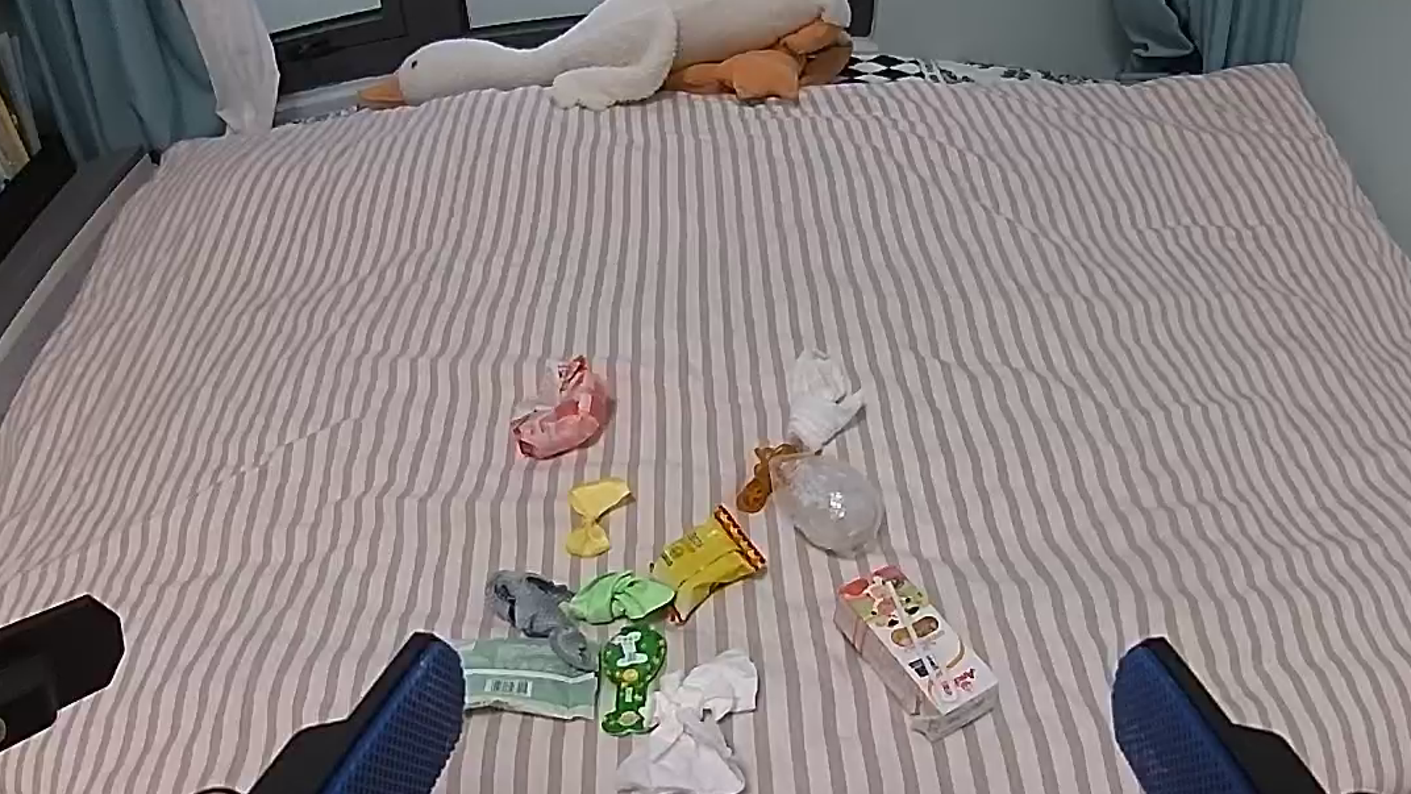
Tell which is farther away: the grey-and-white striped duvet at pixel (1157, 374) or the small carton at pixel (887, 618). grey-and-white striped duvet
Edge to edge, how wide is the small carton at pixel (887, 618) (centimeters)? 5.7
